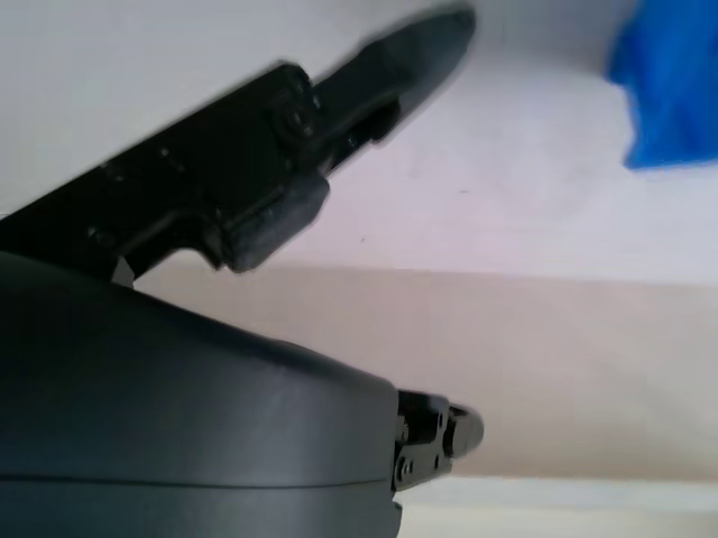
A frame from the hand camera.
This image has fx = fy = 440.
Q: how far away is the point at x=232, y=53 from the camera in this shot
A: About 28.7 centimeters.
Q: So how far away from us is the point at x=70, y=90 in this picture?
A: About 32.6 centimeters.
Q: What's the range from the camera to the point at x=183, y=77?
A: About 30.7 centimeters.
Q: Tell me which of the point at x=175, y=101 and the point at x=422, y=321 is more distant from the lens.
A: The point at x=422, y=321.
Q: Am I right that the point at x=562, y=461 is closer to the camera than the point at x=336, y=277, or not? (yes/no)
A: No.
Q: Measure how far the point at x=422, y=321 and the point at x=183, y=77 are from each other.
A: About 49.5 centimeters.
